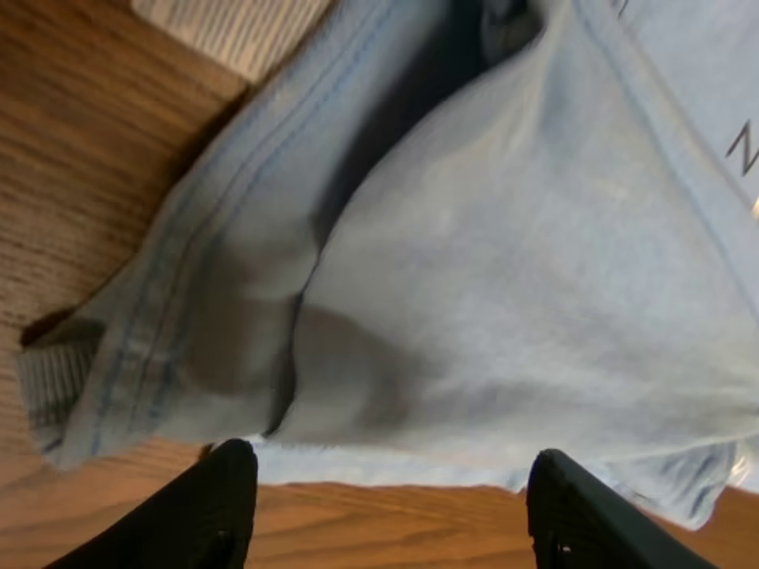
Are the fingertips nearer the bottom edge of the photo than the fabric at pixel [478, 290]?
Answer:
yes
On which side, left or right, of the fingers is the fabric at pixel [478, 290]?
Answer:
right
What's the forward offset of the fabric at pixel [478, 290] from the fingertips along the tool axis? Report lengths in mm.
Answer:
51
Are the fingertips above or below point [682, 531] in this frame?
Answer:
above
